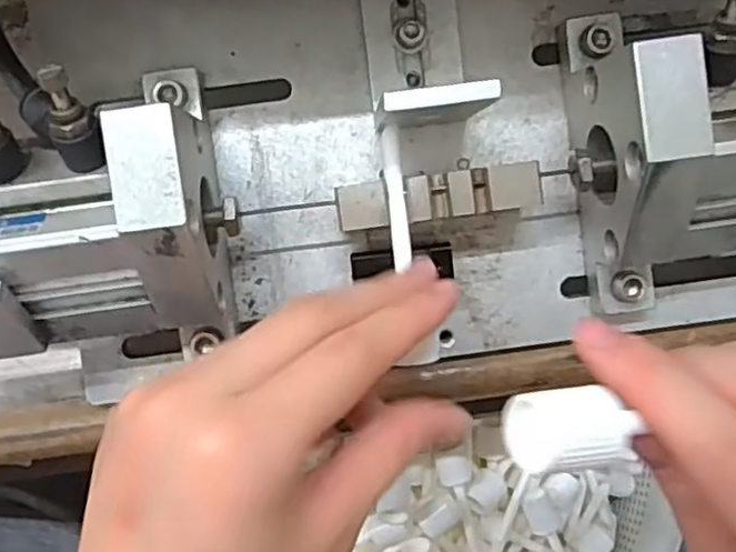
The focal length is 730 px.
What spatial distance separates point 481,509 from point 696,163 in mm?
269

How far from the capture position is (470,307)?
11.27 inches

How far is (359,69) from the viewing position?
0.272 m

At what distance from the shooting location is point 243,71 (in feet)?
0.892

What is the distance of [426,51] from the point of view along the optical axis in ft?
0.880

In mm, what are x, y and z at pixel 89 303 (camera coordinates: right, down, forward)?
(-92, 8, 240)

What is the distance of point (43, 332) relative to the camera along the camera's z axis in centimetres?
24.2

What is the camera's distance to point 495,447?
451 mm

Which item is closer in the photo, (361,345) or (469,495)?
(361,345)

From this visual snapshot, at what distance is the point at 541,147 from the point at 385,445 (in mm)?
135

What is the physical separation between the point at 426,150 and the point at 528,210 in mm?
46

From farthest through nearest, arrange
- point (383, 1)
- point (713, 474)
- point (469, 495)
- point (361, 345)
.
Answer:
point (469, 495) → point (383, 1) → point (361, 345) → point (713, 474)

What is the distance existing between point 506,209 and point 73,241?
0.515 ft

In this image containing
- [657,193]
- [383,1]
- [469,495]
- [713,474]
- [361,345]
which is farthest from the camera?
[469,495]

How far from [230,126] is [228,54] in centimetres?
2.7

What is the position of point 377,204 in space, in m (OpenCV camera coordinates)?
(0.003, -0.025, 0.247)

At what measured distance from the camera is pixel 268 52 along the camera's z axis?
27.3cm

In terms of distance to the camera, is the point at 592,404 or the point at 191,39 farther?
the point at 191,39

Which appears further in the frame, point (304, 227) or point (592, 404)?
point (304, 227)

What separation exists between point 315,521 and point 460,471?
25.3 cm

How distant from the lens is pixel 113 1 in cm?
26.7

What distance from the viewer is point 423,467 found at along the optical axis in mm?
439

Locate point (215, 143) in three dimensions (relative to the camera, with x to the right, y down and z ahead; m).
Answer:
(-0.058, -0.051, 0.276)
